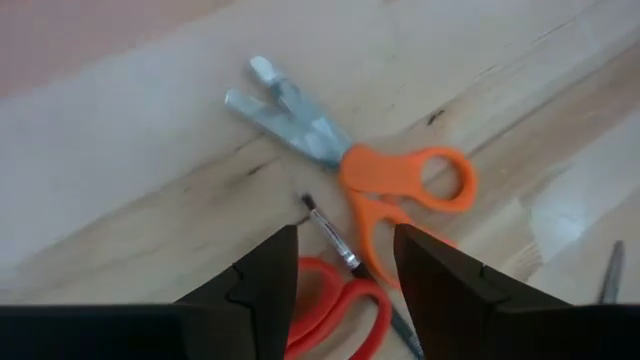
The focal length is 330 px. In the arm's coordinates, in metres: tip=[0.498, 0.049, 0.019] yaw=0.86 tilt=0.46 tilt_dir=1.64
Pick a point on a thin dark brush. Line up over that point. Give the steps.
Thin dark brush: pixel (332, 235)
Going straight down, the gripper lands at: (331, 229)
Gap right in the image: about 0.001 m
Gap up in the image: about -0.003 m
Image right, in the arm's axes = (cos(yaw), sin(yaw)) = (cos(0.86), sin(0.86)) = (0.652, 0.758)
Image up, in the arm's axes = (-sin(yaw), cos(yaw)) = (-0.758, 0.652)
Move = gap right * image right + gap up * image up = 0.001 * (0.652, 0.758) + (-0.003) * (-0.758, 0.652) = (0.003, -0.001) m
Target = tip + move = (0.498, 0.049) + (0.003, -0.001) = (0.501, 0.048) m
Length of the move = sqrt(0.003^2 + (-0.001)^2) = 0.003 m
Lined up before moving (within 0.02 m)? 0.003 < 0.02, so yes
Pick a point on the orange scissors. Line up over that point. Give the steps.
Orange scissors: pixel (397, 187)
Going straight down, the gripper lands at: (331, 229)
Gap right in the image: about 0.029 m
Gap up in the image: about 0.016 m
Image right, in the arm's axes = (cos(yaw), sin(yaw)) = (cos(0.86), sin(0.86)) = (0.652, 0.758)
Image up, in the arm's axes = (-sin(yaw), cos(yaw)) = (-0.758, 0.652)
Move = gap right * image right + gap up * image up = 0.029 * (0.652, 0.758) + 0.016 * (-0.758, 0.652) = (0.007, 0.032) m
Target = tip + move = (0.498, 0.049) + (0.007, 0.032) = (0.505, 0.081) m
Length of the move = sqrt(0.007^2 + 0.032^2) = 0.033 m
Lined up before moving (within 0.02 m)? 0.033 >= 0.02, so no
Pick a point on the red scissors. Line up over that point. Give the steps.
Red scissors: pixel (335, 307)
Going straight down, the gripper lands at: (331, 229)
Gap right in the image: about -0.001 m
Gap up in the image: about -0.028 m
Image right, in the arm's axes = (cos(yaw), sin(yaw)) = (cos(0.86), sin(0.86)) = (0.652, 0.758)
Image up, in the arm's axes = (-sin(yaw), cos(yaw)) = (-0.758, 0.652)
Move = gap right * image right + gap up * image up = -0.001 * (0.652, 0.758) + (-0.028) * (-0.758, 0.652) = (0.021, -0.019) m
Target = tip + move = (0.498, 0.049) + (0.021, -0.019) = (0.519, 0.030) m
Length of the move = sqrt(0.021^2 + (-0.019)^2) = 0.028 m
Lined up before moving (within 0.02 m)? 0.028 >= 0.02, so no
